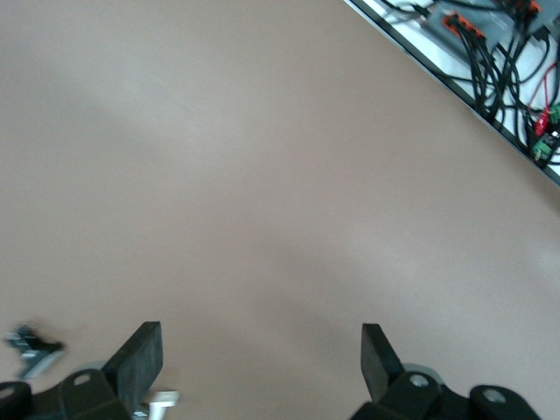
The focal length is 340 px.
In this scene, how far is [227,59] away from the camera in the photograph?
443 millimetres

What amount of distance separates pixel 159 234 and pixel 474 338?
48.9 centimetres

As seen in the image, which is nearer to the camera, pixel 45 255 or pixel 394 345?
pixel 45 255

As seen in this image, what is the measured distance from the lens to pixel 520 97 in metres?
0.471

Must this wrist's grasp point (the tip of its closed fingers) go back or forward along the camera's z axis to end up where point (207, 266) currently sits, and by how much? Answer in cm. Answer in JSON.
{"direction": "forward", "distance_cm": 30.4}

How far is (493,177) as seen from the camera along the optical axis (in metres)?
0.487

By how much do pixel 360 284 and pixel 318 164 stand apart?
0.182 meters

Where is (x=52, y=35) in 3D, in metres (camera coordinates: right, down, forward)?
(-0.290, -0.225, 0.425)

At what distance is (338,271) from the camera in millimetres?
484

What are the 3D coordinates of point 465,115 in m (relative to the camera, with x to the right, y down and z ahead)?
(0.257, -0.138, 0.475)

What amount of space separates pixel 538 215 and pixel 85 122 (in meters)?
0.650

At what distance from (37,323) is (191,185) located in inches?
11.13

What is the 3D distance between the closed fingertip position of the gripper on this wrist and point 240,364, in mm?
360

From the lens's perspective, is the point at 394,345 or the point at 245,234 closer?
the point at 245,234

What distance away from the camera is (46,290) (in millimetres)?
454

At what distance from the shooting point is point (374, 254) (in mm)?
485

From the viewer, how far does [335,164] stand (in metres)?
0.468

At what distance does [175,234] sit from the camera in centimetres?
46.1

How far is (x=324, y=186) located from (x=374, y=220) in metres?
0.087

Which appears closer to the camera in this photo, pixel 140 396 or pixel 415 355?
pixel 140 396

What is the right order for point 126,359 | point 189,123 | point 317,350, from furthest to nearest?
1. point 317,350
2. point 189,123
3. point 126,359

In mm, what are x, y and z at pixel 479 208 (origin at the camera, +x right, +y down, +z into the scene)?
(287, -7, 491)

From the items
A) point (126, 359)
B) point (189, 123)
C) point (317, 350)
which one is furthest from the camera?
point (317, 350)

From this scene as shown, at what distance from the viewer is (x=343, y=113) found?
462mm

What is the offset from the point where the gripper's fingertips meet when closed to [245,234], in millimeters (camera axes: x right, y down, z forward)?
(-41, -33, 304)

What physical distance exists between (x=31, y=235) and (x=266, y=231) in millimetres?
313

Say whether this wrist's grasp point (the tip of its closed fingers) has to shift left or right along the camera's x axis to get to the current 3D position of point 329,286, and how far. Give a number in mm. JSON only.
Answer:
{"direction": "right", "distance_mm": 77}
